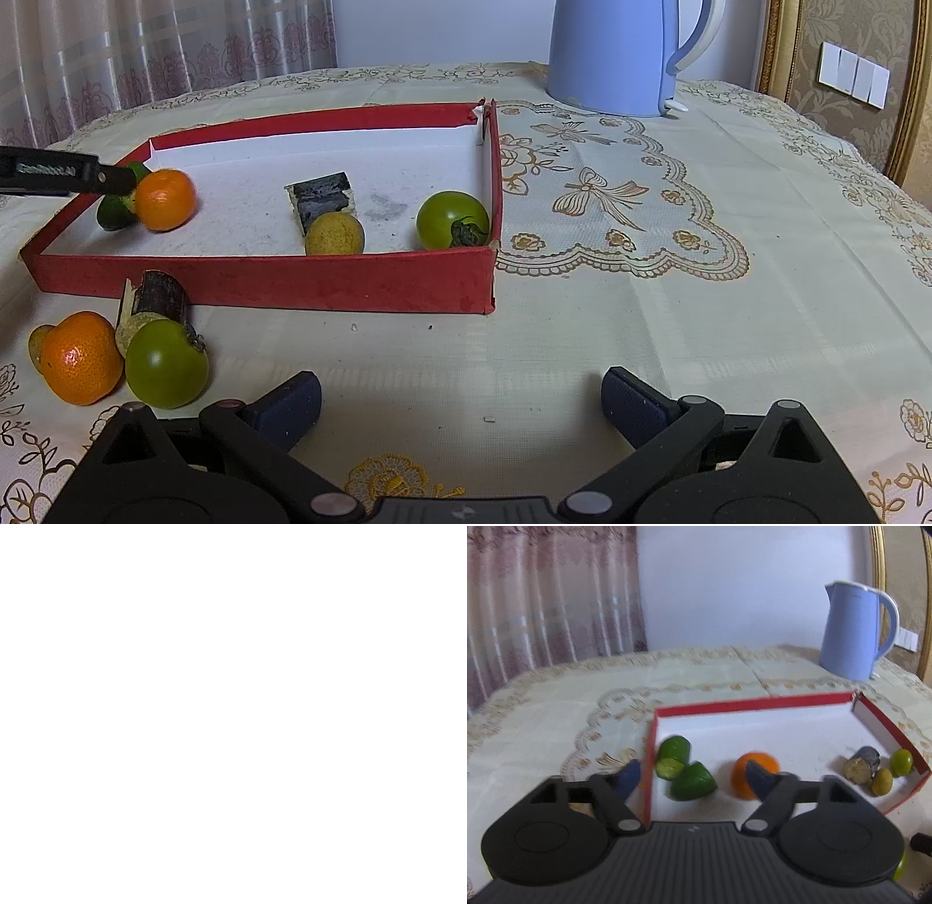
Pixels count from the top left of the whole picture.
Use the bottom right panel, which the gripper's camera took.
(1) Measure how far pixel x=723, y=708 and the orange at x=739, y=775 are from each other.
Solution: Close to 111 millimeters.
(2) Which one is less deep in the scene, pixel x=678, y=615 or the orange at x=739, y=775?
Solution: The orange at x=739, y=775, I think.
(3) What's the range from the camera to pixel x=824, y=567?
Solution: Around 713 millimeters.
